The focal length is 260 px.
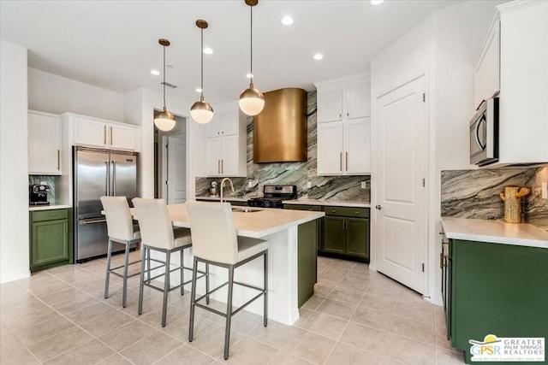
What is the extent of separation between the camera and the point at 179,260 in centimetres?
289

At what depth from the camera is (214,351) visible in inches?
72.0

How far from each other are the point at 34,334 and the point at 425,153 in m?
3.76

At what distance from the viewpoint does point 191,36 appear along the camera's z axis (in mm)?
2912

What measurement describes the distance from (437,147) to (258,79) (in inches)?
110

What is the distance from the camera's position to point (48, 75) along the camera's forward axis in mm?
3910

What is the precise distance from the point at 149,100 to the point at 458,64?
14.8 ft

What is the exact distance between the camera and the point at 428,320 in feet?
7.29

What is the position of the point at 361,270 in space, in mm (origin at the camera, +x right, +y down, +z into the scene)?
(1170, 1176, 3461)

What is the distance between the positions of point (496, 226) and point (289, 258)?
1.56 meters

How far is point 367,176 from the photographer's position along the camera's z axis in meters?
4.16

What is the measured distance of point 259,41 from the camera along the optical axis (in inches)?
119

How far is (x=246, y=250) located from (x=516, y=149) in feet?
6.23

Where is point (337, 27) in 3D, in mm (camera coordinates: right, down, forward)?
(678, -1647, 2758)

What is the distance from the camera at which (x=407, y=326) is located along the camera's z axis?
2.12 m

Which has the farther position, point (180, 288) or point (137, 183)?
point (137, 183)

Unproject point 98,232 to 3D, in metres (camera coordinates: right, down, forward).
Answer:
(-2.69, 0.78, 3.99)

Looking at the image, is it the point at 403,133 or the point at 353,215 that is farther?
the point at 353,215

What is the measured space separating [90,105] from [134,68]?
52.6 inches

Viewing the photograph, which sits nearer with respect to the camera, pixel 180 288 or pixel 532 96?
pixel 532 96

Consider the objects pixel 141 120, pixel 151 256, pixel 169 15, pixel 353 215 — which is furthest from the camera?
pixel 141 120

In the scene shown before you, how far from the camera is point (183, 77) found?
13.4ft

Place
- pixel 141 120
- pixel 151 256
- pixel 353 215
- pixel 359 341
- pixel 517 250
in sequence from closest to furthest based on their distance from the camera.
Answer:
pixel 517 250 < pixel 359 341 < pixel 151 256 < pixel 353 215 < pixel 141 120
